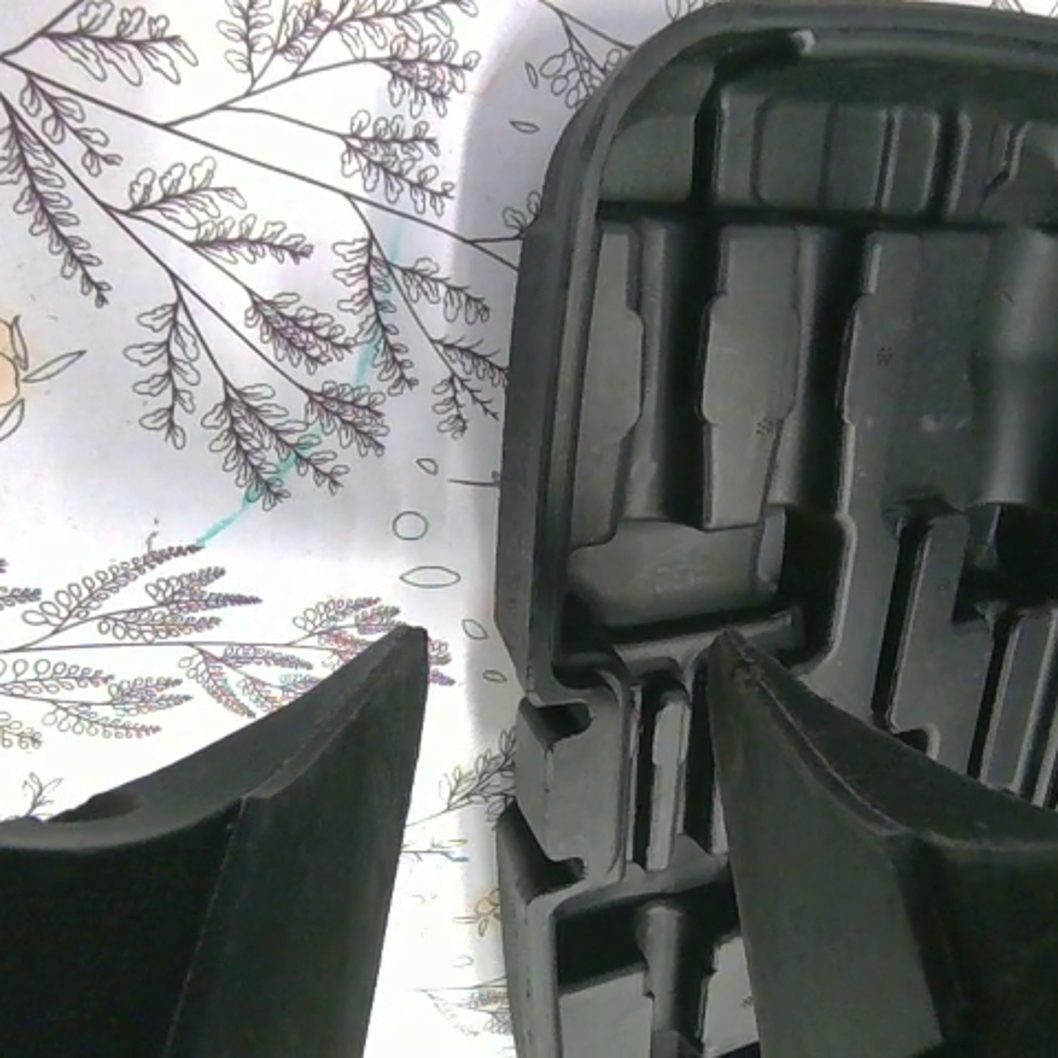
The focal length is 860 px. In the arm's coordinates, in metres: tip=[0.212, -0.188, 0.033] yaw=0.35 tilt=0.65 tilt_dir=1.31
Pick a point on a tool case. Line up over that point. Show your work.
Tool case: at (900, 384)
Going straight down, the gripper lands at: (562, 647)
Error right in the image ~ 0.069 m
Error up in the image ~ 0.041 m
Image right, in the arm's axes = (cos(yaw), sin(yaw)) = (cos(0.35), sin(0.35)) = (0.939, 0.343)
Image up, in the arm's axes = (-sin(yaw), cos(yaw)) = (-0.343, 0.939)
Move = error right * image right + error up * image up = 0.069 * (0.939, 0.343) + 0.041 * (-0.343, 0.939) = (0.051, 0.062) m
Target = tip + move = (0.212, -0.188) + (0.051, 0.062) = (0.263, -0.126) m
Distance to move = sqrt(0.051**2 + 0.062**2) = 0.080 m
Already lined up (within 0.02 m)? 0.080 >= 0.02, so no
